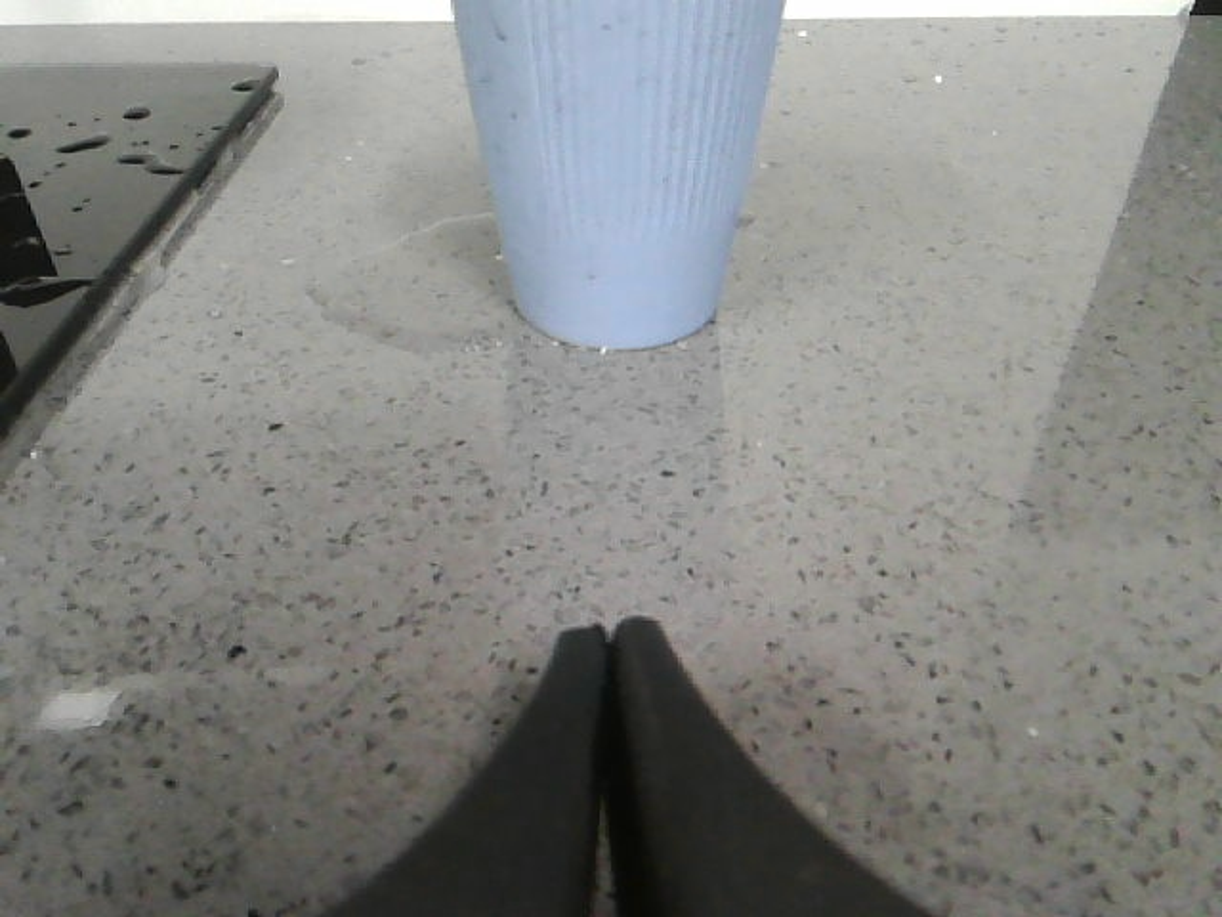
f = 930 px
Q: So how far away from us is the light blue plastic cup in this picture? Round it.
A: Close to 20 cm.
